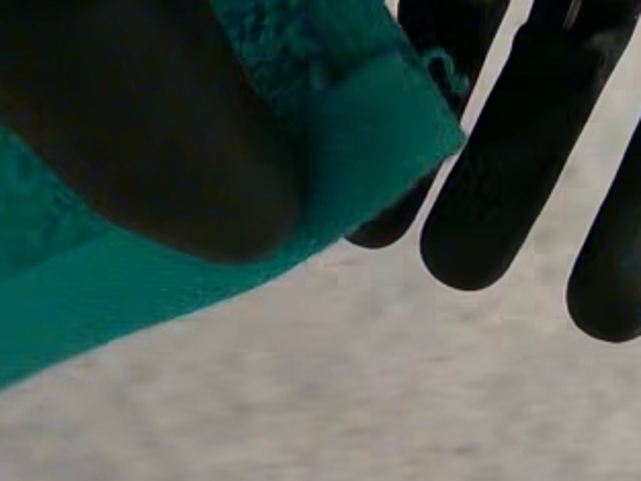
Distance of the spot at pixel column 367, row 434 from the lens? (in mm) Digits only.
541
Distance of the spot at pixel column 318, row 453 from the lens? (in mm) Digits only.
536
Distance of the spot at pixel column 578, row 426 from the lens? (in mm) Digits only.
567
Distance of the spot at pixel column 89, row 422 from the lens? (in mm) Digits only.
510
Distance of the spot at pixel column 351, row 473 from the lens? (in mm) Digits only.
541
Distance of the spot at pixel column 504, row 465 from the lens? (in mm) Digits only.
561
